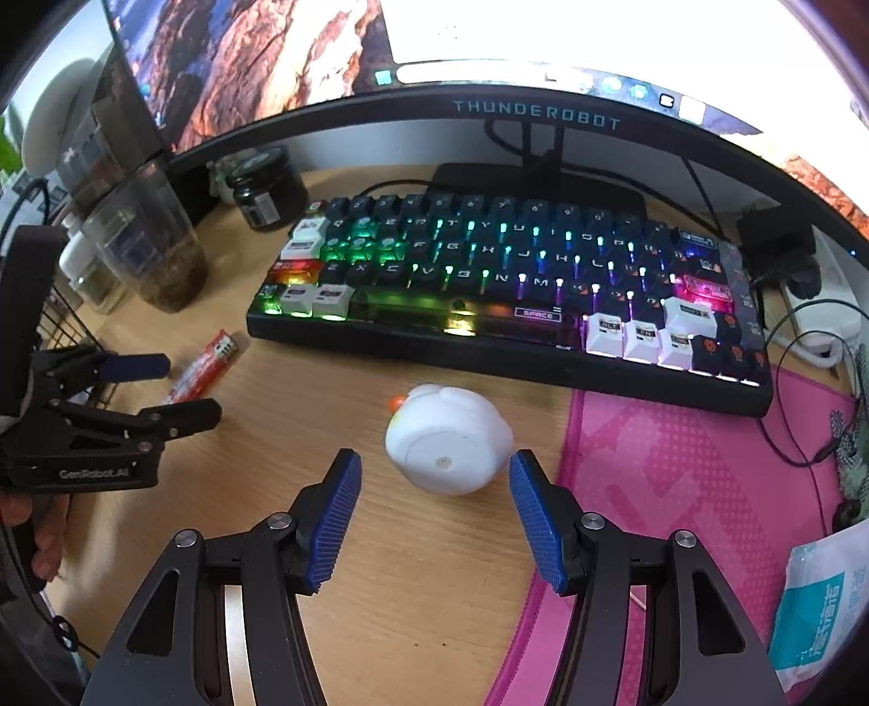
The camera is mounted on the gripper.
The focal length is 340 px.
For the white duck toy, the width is 43 mm.
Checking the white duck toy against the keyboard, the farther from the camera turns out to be the keyboard.
